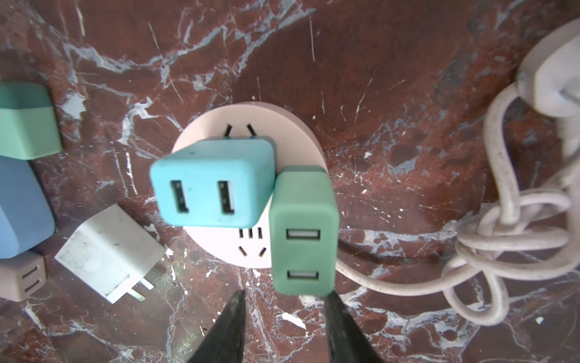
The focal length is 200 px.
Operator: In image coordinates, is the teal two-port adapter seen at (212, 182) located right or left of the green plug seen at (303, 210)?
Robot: Left.
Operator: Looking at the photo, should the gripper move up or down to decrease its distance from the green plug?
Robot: Up.
